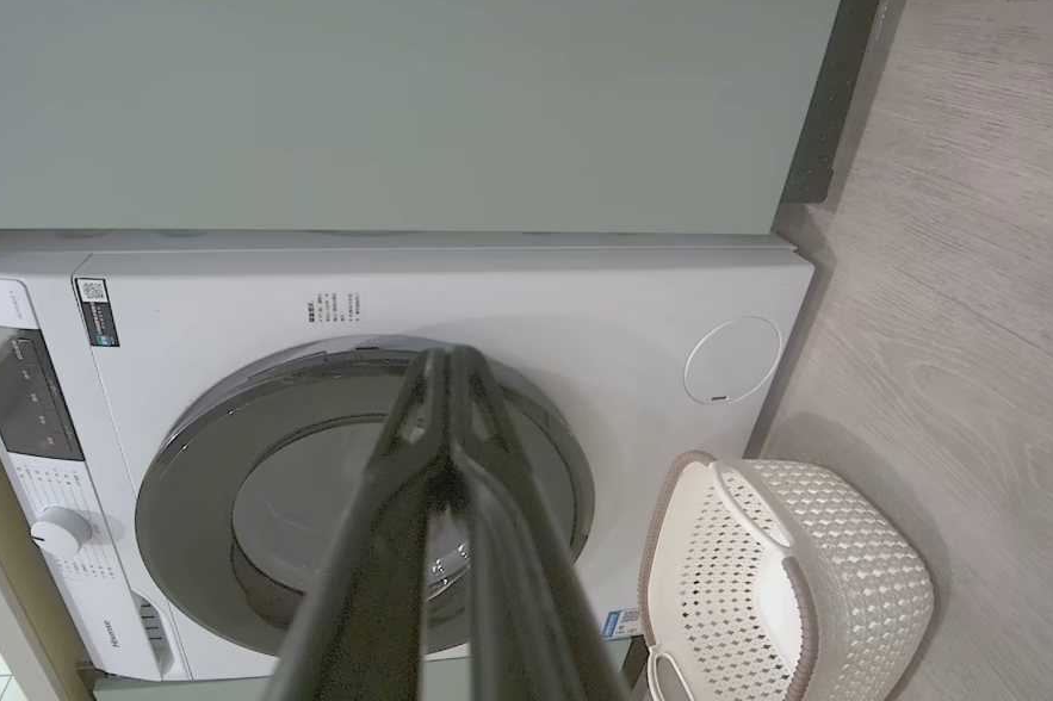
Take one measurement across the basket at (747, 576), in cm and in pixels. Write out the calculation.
True span ≈ 31.8 cm
Edges: (640, 576), (928, 576)
Span in the image = 928 - 640 = 288 px
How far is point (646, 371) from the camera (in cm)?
65.1
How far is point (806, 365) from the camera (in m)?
0.682
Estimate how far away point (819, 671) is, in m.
0.470
